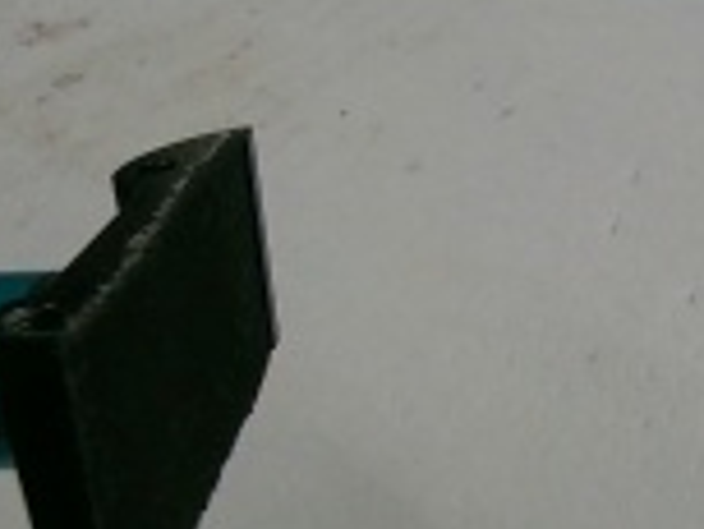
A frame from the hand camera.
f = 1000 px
Q1. Looking at this photo, what's the depth of the surface at (34,108)? Measure in centimeters. Just the number.
A1. 29.5

Q2. Determine the distance from the surface at (568,393) to the surface at (108,351). Measure in centimeters. Just the number.
A2. 13.2

Q3. Distance of the surface at (108,351) from the lens? Measure in centimeters. Just the number.
A3. 8.3

Q4. Tell me the distance from the camera to the surface at (646,135). Measure in centimeters. Just the number.
A4. 25.2

Q5. How far from the camera would you say the surface at (241,278) is? Measure in centimeters. Just the number.
A5. 11.4

Q6. Which is the more faraway one, the surface at (328,416) or the surface at (117,149)?
A6. surface at (117,149)

Q7. distance camera the surface at (568,393)
Measure in centimeters. Just the number.
A7. 19.8

